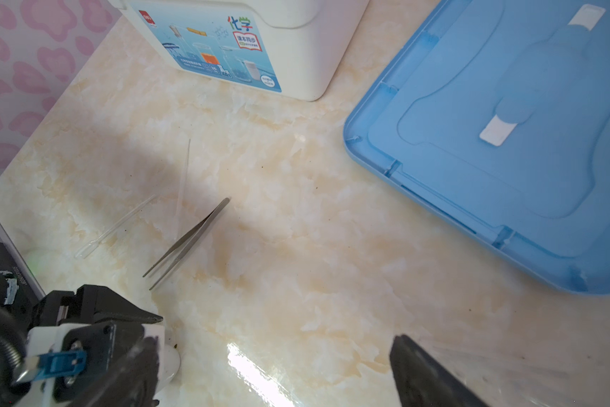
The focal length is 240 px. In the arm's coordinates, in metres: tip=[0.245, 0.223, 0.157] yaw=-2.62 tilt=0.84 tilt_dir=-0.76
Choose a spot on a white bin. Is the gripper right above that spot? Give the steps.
White bin: at (267, 45)
Where the gripper would land: (318, 321)
Offset right in the image: about -0.024 m
Offset up in the image: about 0.242 m
Image right, in the arm's axes = (cos(yaw), sin(yaw)) = (cos(-2.62), sin(-2.62)) = (-0.867, -0.498)
Image up, in the arm's axes = (-sin(yaw), cos(yaw)) = (0.498, -0.867)
Move = offset right * image right + offset up * image up = -0.024 * (-0.867, -0.498) + 0.242 * (0.498, -0.867) = (0.141, -0.198) m
Target = tip + move = (0.245, 0.223) + (0.141, -0.198) = (0.386, 0.025) m
Distance to move = sqrt(0.141^2 + (-0.198)^2) = 0.243 m
Lined up (within 0.02 m)? 0.243 >= 0.02, so no
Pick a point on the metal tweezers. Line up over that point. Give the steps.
Metal tweezers: at (194, 234)
Where the gripper would land: (318, 321)
Offset right in the image: about -0.147 m
Offset up in the image: about 0.091 m
Image right, in the arm's axes = (cos(yaw), sin(yaw)) = (cos(-2.62), sin(-2.62)) = (-0.867, -0.498)
Image up, in the arm's axes = (-sin(yaw), cos(yaw)) = (0.498, -0.867)
Move = offset right * image right + offset up * image up = -0.147 * (-0.867, -0.498) + 0.091 * (0.498, -0.867) = (0.173, -0.006) m
Target = tip + move = (0.245, 0.223) + (0.173, -0.006) = (0.418, 0.217) m
Distance to move = sqrt(0.173^2 + (-0.006)^2) = 0.173 m
Already lined up (within 0.02 m)? 0.173 >= 0.02, so no
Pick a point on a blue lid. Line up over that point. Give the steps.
Blue lid: at (482, 123)
Where the gripper would land: (318, 321)
Offset right in the image: about 0.170 m
Offset up in the image: about 0.170 m
Image right, in the arm's axes = (cos(yaw), sin(yaw)) = (cos(-2.62), sin(-2.62)) = (-0.867, -0.498)
Image up, in the arm's axes = (-sin(yaw), cos(yaw)) = (0.498, -0.867)
Move = offset right * image right + offset up * image up = 0.170 * (-0.867, -0.498) + 0.170 * (0.498, -0.867) = (-0.063, -0.232) m
Target = tip + move = (0.245, 0.223) + (-0.063, -0.232) = (0.182, -0.009) m
Distance to move = sqrt((-0.063)^2 + (-0.232)^2) = 0.240 m
Already lined up (within 0.02 m)? 0.240 >= 0.02, so no
